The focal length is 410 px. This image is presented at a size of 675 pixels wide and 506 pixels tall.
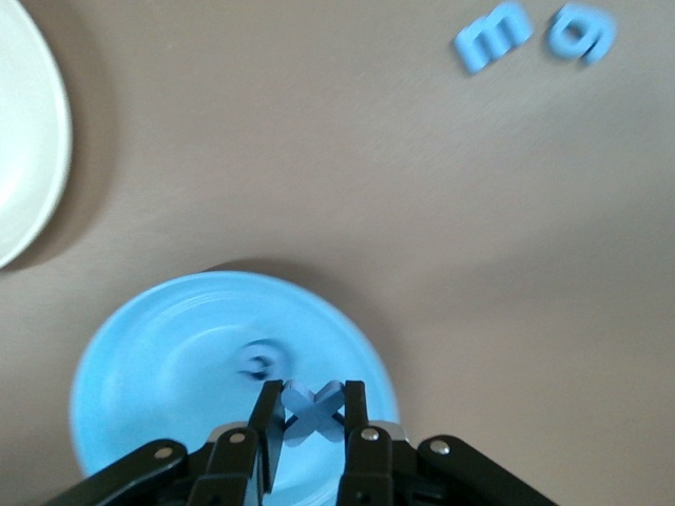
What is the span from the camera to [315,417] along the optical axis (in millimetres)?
151

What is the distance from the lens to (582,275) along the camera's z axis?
252mm

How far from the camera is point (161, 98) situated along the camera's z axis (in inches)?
9.67

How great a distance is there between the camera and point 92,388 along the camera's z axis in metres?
0.25

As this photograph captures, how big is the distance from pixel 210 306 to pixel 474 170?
0.18 metres

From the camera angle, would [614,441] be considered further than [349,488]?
Yes

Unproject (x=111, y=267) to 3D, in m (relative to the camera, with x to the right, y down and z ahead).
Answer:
(-0.148, 0.008, 0.262)

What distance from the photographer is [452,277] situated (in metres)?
0.26

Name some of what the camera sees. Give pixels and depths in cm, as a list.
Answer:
- blue letter (312, 410): 15.0 cm

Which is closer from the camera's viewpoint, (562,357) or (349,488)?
(349,488)

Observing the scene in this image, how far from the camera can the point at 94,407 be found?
0.838ft

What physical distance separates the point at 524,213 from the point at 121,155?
0.25 meters

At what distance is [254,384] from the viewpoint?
0.26 meters

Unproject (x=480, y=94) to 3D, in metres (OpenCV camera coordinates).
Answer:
(0.083, -0.094, 0.239)

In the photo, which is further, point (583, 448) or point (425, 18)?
point (583, 448)

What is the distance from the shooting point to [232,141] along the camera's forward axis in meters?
0.25

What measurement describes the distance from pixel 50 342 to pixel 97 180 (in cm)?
11.5

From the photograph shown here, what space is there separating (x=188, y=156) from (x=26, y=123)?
0.10 meters
